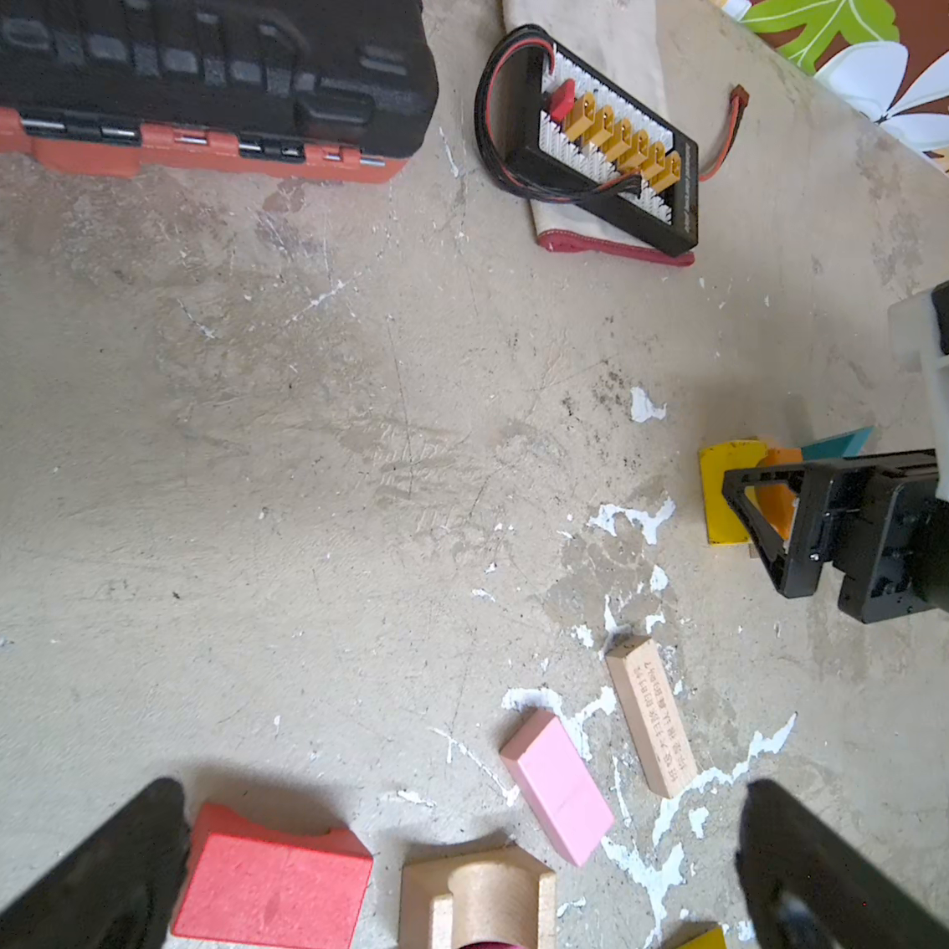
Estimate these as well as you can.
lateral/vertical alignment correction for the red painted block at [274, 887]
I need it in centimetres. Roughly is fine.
left by 6, then down by 11
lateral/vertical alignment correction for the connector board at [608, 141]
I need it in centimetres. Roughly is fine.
right by 9, then up by 11
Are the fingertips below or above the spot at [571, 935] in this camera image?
above
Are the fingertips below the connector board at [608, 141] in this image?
yes
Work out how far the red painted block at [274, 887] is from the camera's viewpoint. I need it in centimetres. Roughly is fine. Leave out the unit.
19
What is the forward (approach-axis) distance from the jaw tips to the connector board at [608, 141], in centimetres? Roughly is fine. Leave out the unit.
30
